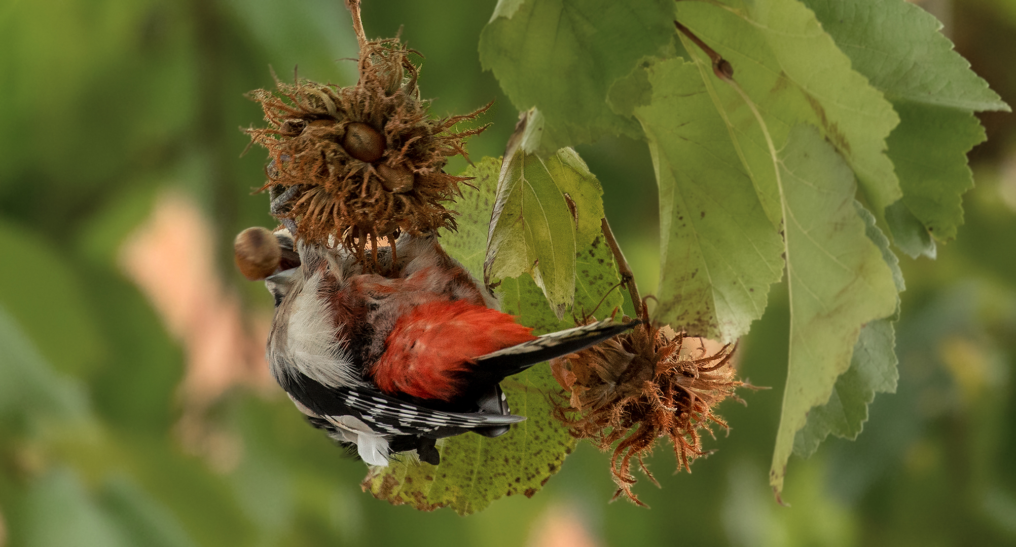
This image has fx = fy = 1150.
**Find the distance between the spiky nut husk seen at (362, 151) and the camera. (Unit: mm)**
About 313 mm

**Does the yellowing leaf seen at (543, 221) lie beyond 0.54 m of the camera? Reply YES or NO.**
NO

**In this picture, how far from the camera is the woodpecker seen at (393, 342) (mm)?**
About 348 mm

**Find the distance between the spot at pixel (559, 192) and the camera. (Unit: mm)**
About 332 mm

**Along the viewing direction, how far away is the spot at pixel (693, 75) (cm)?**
About 29.9 cm

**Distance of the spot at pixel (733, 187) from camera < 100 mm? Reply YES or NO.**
NO

